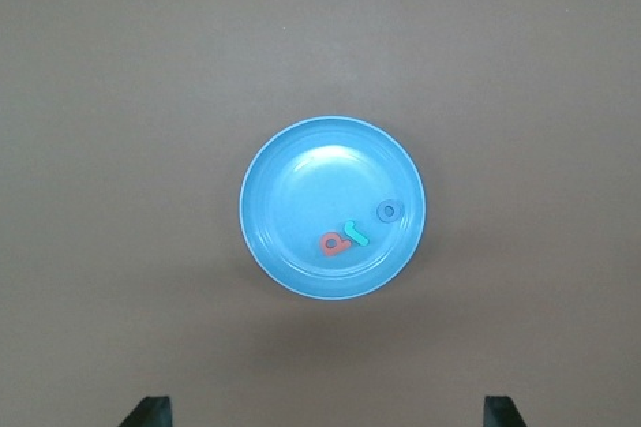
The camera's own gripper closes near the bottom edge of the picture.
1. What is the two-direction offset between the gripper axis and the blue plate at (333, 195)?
You'd move 2.3 cm left and 3.8 cm up.
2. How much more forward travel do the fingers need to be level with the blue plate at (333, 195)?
That'd be 42.5 cm.
